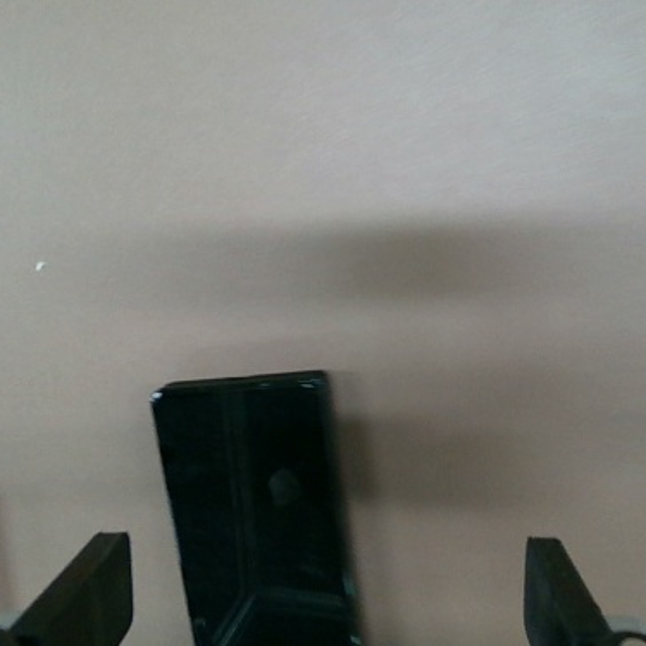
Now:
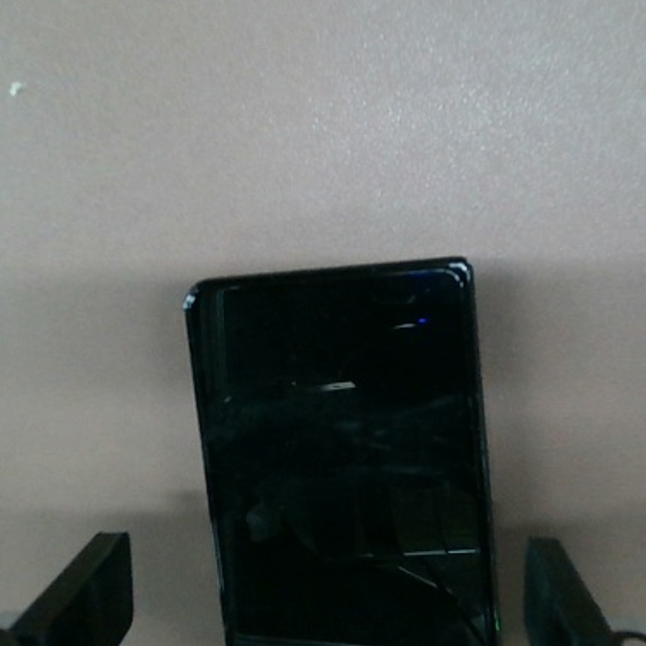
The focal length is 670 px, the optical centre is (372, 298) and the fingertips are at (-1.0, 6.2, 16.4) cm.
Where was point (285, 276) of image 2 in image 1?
[208, 383]
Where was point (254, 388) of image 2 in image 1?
[193, 454]
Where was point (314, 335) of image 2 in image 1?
[229, 421]
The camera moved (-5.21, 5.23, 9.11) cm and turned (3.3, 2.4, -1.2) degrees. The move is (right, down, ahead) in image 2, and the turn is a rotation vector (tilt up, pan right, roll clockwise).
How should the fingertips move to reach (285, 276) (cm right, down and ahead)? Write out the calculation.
Match in image 1: (208, 383)
Lens distortion: small
With the camera's turn undone = (208, 383) rotated by (-3.3, -2.4, 1.2) degrees = (174, 420)
Shift in y = 420 - 276 = 144 px
Pixels from centre = 420 - 298 = 122 px
Depth = (focal length × move down - pixels from centre × move ahead) / shift = (670 × 5.23 - 122 × 9.11) / 144 = (3504.1 - 1111.42) / 144 = 2392.68 / 144 = 16.6 cm
Right of the camera = (x - centre x) × depth / focal length = (285 - 372) × 16.6 / 670 = -2.2 cm
Down from the camera = (y - centre y) × depth / focal length = (276 - 298) × 16.6 / 670 = -0.5 cm
Offset = (right, down, depth) - fingertips = (-2.2, -0.5, 16.6) - (-1.0, 6.2, 16.4) = (-1.2, -6.7, 0.2) cm
Between the fingers? no
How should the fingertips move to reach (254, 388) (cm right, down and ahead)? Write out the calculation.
Match in image 1: (193, 454)
Lens distortion: small
With the camera's turn undone = (193, 454) rotated by (-3.3, -2.4, 1.2) degrees = (156, 493)
Shift in y = 493 - 388 = 105 px
Pixels from centre = 493 - 298 = 195 px
Depth = (focal length × move down - pixels from centre × move ahead) / shift = (670 × 5.23 - 195 × 9.11) / 105 = (3504.1 - 1776.45) / 105 = 1727.65 / 105 = 16.5 cm
Right of the camera = (x - centre x) × depth / focal length = (254 - 372) × 16.5 / 670 = -2.9 cm
Down from the camera = (y - centre y) × depth / focal length = (388 - 298) × 16.5 / 670 = 2.2 cm
Offset = (right, down, depth) - fingertips = (-2.9, 2.2, 16.5) - (-1.0, 6.2, 16.4) = (-1.9, -4.0, 0.1) cm
Between the fingers? no
